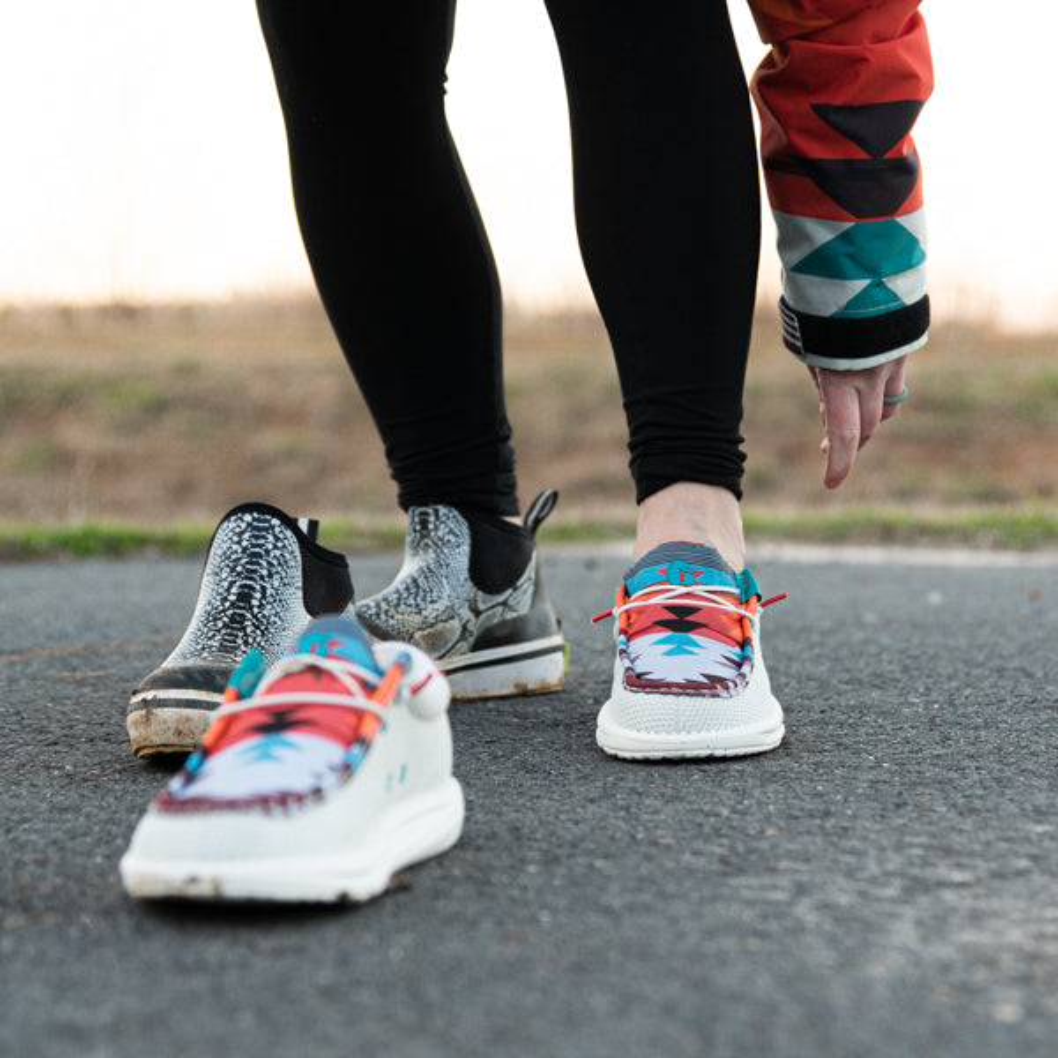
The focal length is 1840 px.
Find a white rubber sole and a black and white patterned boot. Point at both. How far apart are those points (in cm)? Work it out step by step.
White rubber sole: pixel (311, 873), depth: about 87.2 cm
Black and white patterned boot: pixel (237, 621), depth: about 118.3 cm
Gap across the image: about 13.4 cm
Depth gap = 118.3 - 87.2 = 31.1 cm
Straight-line distance = sqrt(gap across the image^2 + depth gap^2) = sqrt(13.4^2 + 31.1^2) = 33.9 cm
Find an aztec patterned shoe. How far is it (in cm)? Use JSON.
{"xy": [307, 780], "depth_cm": 89.6}
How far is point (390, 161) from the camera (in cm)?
131.7
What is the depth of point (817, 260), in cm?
120.6
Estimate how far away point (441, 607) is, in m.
1.339
